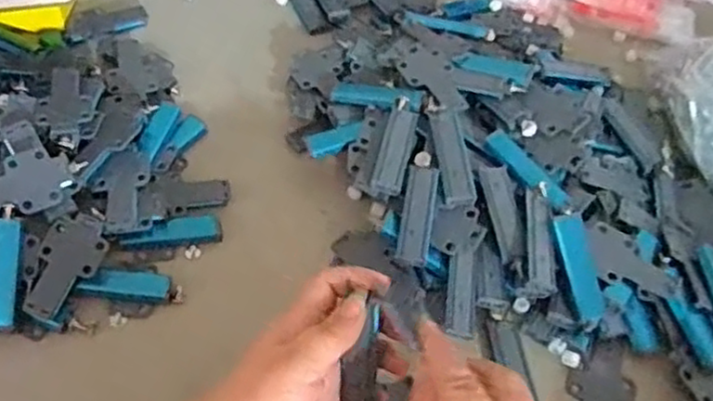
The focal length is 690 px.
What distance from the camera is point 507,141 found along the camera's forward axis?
1.833 ft

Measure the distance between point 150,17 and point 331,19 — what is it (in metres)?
0.176

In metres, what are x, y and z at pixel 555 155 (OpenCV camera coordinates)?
(0.151, -0.037, 0.577)

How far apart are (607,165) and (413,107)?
0.170 metres

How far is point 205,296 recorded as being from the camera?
1.610 ft

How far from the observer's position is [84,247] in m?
0.462

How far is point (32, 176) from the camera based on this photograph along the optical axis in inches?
17.81

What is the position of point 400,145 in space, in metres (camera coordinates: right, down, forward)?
(0.030, -0.043, 0.543)

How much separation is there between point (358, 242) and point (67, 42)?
0.329m

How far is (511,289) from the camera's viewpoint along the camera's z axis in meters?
0.520

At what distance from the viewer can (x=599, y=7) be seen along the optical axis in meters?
0.758

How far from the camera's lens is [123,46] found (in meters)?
0.592

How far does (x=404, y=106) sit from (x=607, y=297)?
0.201 meters

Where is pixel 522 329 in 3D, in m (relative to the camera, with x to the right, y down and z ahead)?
(0.113, 0.092, 0.524)

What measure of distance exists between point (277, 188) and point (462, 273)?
0.527 ft

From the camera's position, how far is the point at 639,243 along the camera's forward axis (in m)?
0.556

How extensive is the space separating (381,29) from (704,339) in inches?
14.17

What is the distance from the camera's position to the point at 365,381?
0.420 meters
